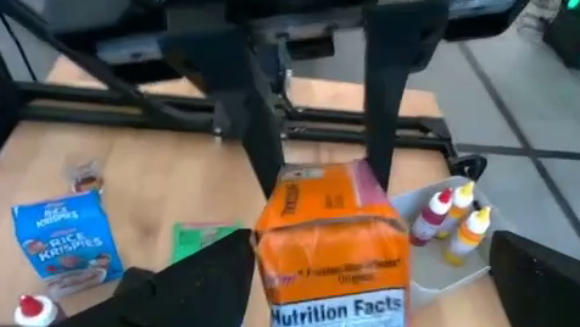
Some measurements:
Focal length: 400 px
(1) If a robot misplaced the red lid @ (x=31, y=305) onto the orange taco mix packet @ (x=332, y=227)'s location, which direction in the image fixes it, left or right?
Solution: Left.
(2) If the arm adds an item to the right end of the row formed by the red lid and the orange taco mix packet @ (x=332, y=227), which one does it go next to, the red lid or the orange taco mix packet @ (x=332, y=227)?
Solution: The orange taco mix packet.
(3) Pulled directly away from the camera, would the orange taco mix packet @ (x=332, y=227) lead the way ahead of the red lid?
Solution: No.
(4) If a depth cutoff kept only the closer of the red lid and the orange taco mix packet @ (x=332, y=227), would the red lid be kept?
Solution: No.
